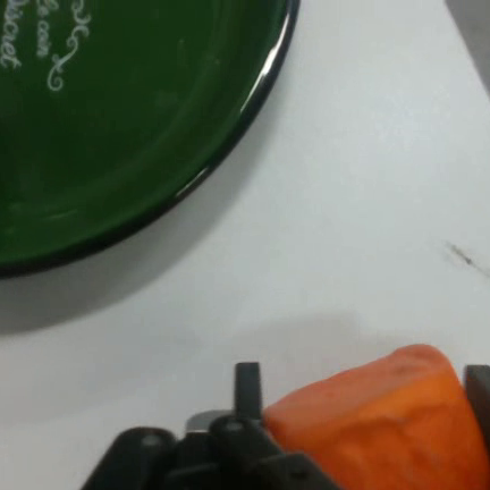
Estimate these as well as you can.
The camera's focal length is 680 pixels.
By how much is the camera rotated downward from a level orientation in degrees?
approx. 75 degrees
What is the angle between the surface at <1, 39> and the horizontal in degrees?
approx. 1 degree
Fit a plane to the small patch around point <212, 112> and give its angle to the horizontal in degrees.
approx. 51 degrees
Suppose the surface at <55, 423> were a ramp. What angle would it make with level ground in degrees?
approx. 0 degrees
